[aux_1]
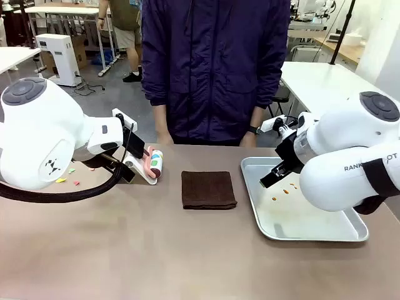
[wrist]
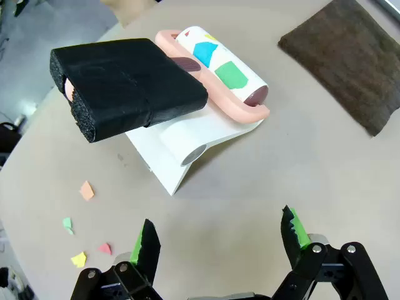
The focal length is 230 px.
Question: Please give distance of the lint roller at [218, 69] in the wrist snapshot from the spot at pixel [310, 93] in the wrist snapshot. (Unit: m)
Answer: roughly 0.119 meters

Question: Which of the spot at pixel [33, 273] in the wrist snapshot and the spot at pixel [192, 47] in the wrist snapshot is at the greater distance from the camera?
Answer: The spot at pixel [33, 273] in the wrist snapshot.

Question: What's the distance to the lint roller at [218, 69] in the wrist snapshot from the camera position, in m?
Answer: It's roughly 0.186 meters from the lens.

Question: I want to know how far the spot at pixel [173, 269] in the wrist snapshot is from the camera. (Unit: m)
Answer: 0.236 meters, roughly.

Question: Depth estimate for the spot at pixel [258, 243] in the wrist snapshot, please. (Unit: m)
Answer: Its depth is about 0.225 meters.

